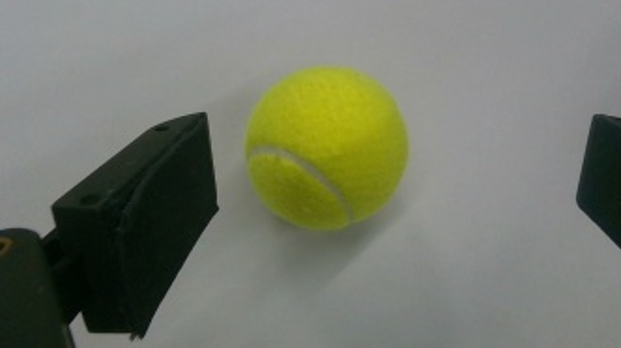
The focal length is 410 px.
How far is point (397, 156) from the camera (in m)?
0.152
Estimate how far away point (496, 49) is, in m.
0.269
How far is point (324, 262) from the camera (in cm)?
18.0
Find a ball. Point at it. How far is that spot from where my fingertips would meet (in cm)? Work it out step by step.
Where the fingertips would meet: pixel (389, 132), depth ≈ 11.2 cm
Ball: pixel (326, 148), depth ≈ 13.8 cm
Forward = object depth - fingertip depth = 13.8 - 11.2 = 2.6 cm
Right of the fingertips ≈ -1.9 cm
Down from the fingertips ≈ 0.6 cm
Total distance = sqrt(forward^2 + right^2 + down^2) = sqrt(2.6^2 + (-1.9)^2 + 0.6^2) = 3.3 cm
